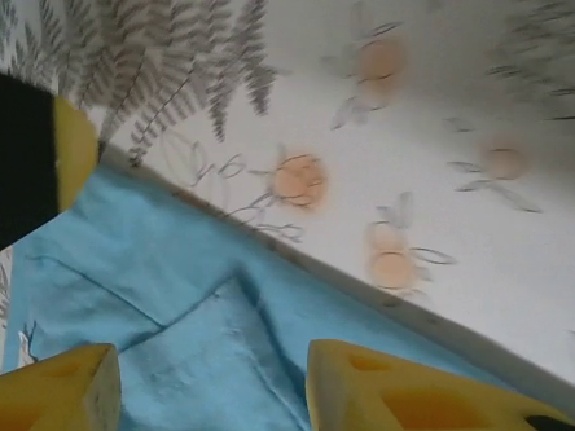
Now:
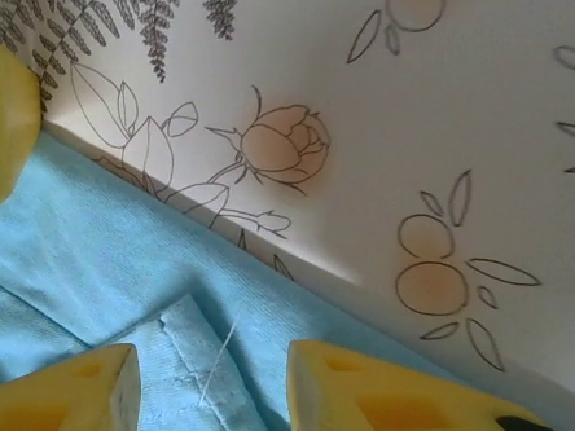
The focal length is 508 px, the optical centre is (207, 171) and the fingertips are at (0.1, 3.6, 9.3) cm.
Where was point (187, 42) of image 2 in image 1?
[238, 116]
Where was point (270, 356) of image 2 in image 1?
[287, 320]
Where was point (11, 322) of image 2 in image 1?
[107, 311]
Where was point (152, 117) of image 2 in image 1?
[214, 164]
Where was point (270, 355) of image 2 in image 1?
[287, 319]
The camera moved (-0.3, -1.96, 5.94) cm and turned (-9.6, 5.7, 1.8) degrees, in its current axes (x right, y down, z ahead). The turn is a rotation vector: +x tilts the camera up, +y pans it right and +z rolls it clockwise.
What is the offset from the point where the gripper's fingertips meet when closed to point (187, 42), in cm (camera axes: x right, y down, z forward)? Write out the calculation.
Match in image 1: (238, 116)
Lens distortion: small, but the parallax is too slight for a reliable depth
Depth ≈ 11.0 cm
Right of the camera = (x - centre x) × depth / focal length = (187 - 207) × 11.0 / 508 = -0.4 cm
Down from the camera = (y - centre y) × depth / focal length = (42 - 171) × 11.0 / 508 = -2.8 cm
Offset = (right, down, depth) - fingertips = (-0.4, -2.8, 11.0) - (0.1, 3.6, 9.3) = (-0.5, -6.4, 1.7) cm
Is that point where the fingertips would close? no
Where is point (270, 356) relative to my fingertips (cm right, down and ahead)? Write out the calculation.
Match in image 1: (287, 320)
Lens distortion: small
With the camera's turn undone = (287, 320) rotated by (9.6, -5.7, -1.8) degrees = (237, 228)
Disparity in y = 228 - 356 = -128 px
Pixels from centre = 228 - 171 = 57 px
Depth = (focal length × move down - pixels from centre × move ahead) / disparity = (508 × (-1.96) - 57 × 5.94) / (-128) = (-995.68 - 338.58) / (-128) = -1334.26 / (-128) = 10.4 cm
Right of the camera = (x - centre x) × depth / focal length = (270 - 207) × 10.4 / 508 = 1.3 cm
Down from the camera = (y - centre y) × depth / focal length = (356 - 171) × 10.4 / 508 = 3.8 cm
Offset = (right, down, depth) - fingertips = (1.3, 3.8, 10.4) - (0.1, 3.6, 9.3) = (1.2, 0.2, 1.1) cm
Is that point where the fingertips would close? maybe
